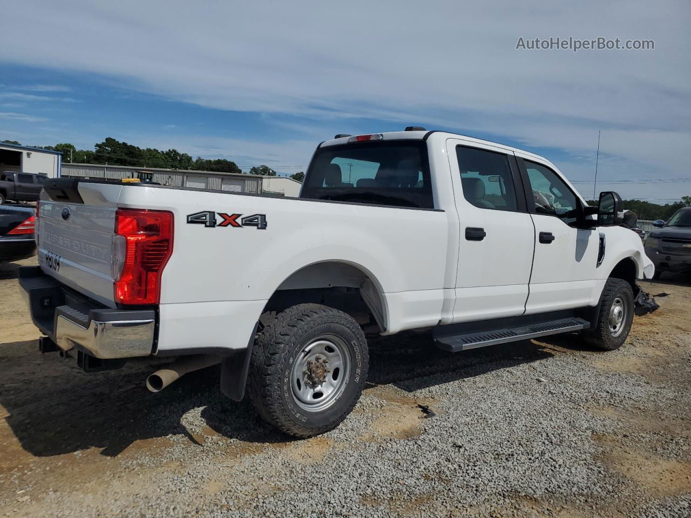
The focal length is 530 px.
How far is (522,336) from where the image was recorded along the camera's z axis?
4605mm

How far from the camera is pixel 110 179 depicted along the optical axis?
3779mm

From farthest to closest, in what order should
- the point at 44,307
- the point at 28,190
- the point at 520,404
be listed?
the point at 28,190
the point at 520,404
the point at 44,307

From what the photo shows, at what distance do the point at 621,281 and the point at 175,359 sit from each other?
506 centimetres

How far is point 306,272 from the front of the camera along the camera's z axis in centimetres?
355

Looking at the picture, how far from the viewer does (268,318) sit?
10.7 feet

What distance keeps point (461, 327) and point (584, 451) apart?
4.22 ft

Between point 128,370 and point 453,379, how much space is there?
2.87 m

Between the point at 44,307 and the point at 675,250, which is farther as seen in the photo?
the point at 675,250

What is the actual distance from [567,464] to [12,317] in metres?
6.02

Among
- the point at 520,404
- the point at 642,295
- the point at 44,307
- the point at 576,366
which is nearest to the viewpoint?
the point at 44,307

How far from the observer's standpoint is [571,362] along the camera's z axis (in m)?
5.56

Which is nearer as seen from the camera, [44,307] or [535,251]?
[44,307]

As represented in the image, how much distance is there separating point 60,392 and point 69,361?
0.73 metres

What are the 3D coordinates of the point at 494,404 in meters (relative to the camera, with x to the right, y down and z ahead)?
(1.20, 1.17, 4.23)

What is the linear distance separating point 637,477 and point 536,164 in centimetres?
297

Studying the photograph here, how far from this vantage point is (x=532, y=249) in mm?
4672

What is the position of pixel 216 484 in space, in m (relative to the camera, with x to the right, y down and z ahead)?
(-0.70, 1.23, 2.87)

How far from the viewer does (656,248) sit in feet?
40.6

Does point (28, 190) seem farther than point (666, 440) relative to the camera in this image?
Yes

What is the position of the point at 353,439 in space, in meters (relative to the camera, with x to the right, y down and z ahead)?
(0.06, 1.20, 3.49)

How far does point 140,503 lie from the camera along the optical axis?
266cm

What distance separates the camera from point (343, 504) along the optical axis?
2.75 m
